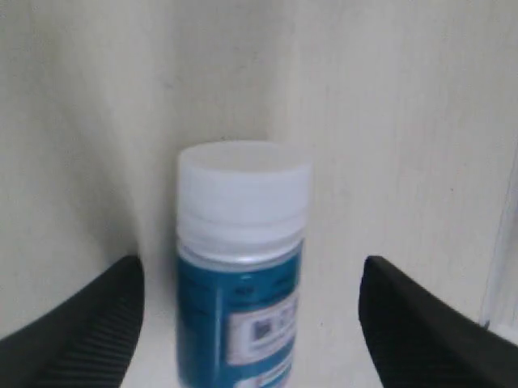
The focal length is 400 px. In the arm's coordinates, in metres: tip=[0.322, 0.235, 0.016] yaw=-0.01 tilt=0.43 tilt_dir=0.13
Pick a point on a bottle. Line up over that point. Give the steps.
Bottle: pixel (242, 259)
Spot straight below the gripper: (256, 282)
Error right in the picture ≈ -0.010 m
Error up in the picture ≈ 0.018 m
Picture right, in the arm's axes = (cos(yaw), sin(yaw)) = (cos(-0.01), sin(-0.01)) = (1.000, -0.010)
Picture up, in the arm's axes = (-sin(yaw), cos(yaw)) = (0.010, 1.000)
Move = error right · picture right + error up · picture up = -0.010 · (1.000, -0.010) + 0.018 · (0.010, 1.000) = (-0.010, 0.018) m
Target = tip + move = (0.322, 0.235) + (-0.010, 0.018) = (0.312, 0.253) m
Length of the move = √((-0.010)² + 0.018²) = 0.021 m
Lined up already (within 0.02 m)? 0.021 ≥ 0.02, so no
